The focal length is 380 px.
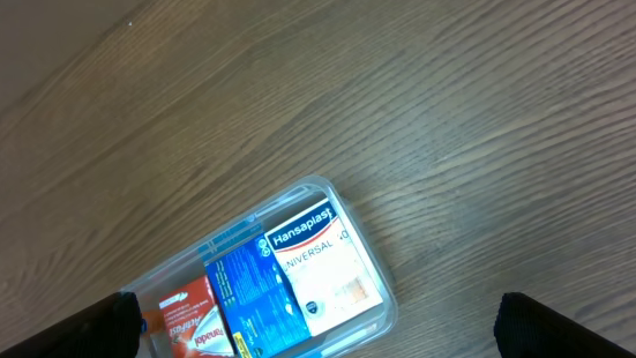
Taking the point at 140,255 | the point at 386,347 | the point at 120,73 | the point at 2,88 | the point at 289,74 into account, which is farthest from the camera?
the point at 2,88

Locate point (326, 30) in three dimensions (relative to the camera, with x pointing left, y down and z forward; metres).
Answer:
(-0.009, -0.165, 0.414)

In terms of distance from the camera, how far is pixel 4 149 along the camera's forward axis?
569 millimetres

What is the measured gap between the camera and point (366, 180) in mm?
386

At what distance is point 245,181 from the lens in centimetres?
43.0

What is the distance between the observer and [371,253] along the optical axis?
37.8cm

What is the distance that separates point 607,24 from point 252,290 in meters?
0.407

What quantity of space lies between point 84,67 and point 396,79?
44.5 centimetres

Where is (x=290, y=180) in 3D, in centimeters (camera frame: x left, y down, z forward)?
(3.1, 0.2, 41.2)

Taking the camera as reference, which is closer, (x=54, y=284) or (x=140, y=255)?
(x=140, y=255)

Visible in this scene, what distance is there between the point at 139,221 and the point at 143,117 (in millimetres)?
135

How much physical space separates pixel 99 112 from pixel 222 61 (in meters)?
0.201

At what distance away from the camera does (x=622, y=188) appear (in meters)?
0.316

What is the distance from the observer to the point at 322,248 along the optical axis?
347 mm

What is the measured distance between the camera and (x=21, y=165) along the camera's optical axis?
553 millimetres

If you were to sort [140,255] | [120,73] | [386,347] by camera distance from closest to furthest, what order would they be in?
[386,347] → [140,255] → [120,73]

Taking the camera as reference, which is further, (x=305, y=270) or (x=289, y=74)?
(x=289, y=74)

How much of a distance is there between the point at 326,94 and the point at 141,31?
287mm

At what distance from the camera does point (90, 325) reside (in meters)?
0.075

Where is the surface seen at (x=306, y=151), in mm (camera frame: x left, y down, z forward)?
(13, -30, 409)

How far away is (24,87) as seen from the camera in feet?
1.831

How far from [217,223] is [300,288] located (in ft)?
0.467

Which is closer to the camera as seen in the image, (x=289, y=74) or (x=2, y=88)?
(x=289, y=74)
